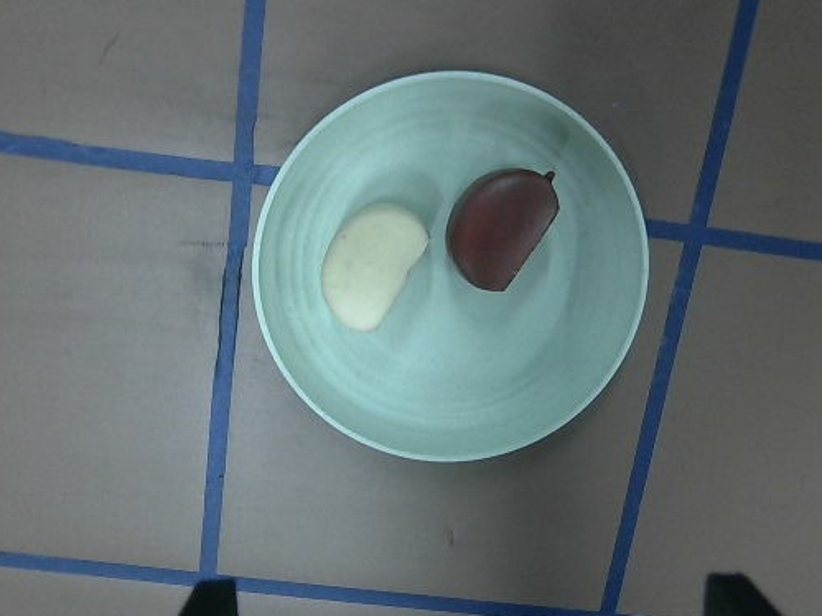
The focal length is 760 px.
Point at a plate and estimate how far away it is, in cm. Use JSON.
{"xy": [470, 373], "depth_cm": 42.0}
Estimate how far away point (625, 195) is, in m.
0.378
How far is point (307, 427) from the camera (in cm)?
42.8
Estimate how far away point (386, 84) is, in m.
0.359
